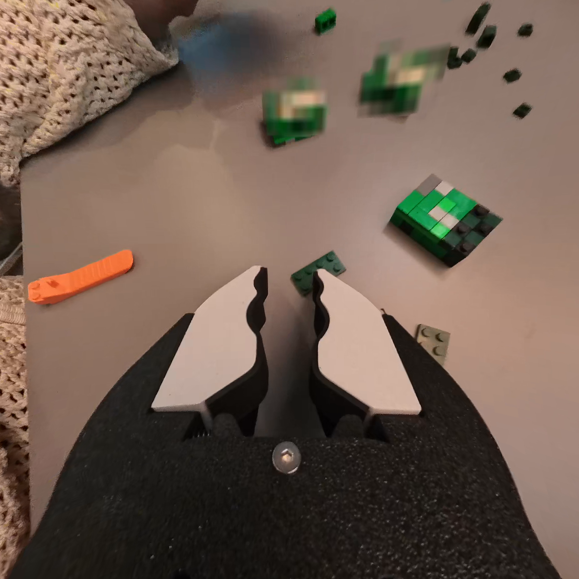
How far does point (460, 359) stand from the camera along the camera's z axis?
0.448ft

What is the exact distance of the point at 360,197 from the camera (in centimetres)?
17.1

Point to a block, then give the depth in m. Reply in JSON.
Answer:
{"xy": [444, 219], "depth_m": 0.142}

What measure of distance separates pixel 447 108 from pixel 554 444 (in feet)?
0.728

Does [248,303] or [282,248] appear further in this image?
[282,248]

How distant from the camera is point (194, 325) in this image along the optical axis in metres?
0.087

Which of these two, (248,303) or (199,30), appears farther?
(199,30)

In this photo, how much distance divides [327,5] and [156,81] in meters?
0.174

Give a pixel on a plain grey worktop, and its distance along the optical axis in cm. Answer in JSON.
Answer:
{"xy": [156, 194], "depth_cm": 19.2}

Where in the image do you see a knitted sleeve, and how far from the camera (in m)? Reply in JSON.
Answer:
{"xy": [62, 72], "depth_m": 0.178}

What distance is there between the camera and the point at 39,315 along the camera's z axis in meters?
0.174

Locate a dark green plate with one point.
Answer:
(329, 264)

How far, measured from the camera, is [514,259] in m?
0.147

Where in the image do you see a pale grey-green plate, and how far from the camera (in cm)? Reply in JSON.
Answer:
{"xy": [435, 340], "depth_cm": 13.9}

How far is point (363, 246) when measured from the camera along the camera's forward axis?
0.528 feet

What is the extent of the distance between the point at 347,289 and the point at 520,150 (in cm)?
17.2

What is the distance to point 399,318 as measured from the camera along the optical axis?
14.6cm

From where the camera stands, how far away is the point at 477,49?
193 millimetres

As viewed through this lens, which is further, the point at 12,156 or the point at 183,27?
the point at 183,27

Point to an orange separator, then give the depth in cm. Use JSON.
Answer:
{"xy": [81, 277], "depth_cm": 17.2}

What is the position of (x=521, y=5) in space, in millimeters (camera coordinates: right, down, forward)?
(190, -232, 199)

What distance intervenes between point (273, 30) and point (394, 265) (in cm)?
25.1

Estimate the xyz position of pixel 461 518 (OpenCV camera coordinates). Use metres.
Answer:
(0.030, 0.040, 0.042)
